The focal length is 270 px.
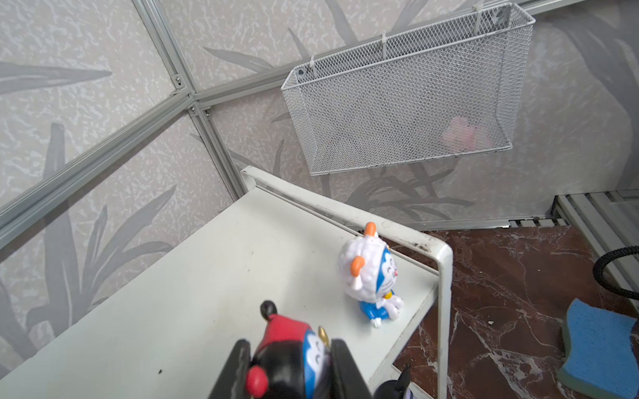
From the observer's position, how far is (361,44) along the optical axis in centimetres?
47.7

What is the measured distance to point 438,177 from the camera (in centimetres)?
64.3

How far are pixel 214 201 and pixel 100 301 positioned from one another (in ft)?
1.079

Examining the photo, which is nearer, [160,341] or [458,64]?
[160,341]

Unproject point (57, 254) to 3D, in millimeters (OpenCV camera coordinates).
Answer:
(-376, 74, 356)

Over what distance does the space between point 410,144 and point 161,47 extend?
0.531 metres

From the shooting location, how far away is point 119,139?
42.5 centimetres

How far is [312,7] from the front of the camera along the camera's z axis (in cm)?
48.7

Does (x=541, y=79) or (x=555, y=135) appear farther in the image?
(x=555, y=135)

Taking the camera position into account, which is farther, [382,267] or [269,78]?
[269,78]

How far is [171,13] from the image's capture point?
52.5 centimetres

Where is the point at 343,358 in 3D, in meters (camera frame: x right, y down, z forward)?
(0.007, 0.043, 0.081)

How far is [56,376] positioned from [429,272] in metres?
0.252

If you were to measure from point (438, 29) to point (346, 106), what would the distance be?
17.3 cm

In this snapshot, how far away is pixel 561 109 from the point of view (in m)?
0.523

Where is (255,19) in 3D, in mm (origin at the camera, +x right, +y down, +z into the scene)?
(-124, -321, 511)

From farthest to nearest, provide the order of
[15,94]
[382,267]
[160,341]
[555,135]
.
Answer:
[555,135] → [15,94] → [160,341] → [382,267]

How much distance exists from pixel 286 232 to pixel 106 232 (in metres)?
0.388

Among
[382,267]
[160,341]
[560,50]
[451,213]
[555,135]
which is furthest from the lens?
[451,213]

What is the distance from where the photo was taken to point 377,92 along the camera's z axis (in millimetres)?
479

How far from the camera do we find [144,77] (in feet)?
1.670

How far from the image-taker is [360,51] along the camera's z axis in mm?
481

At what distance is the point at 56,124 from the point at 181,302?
0.376 meters
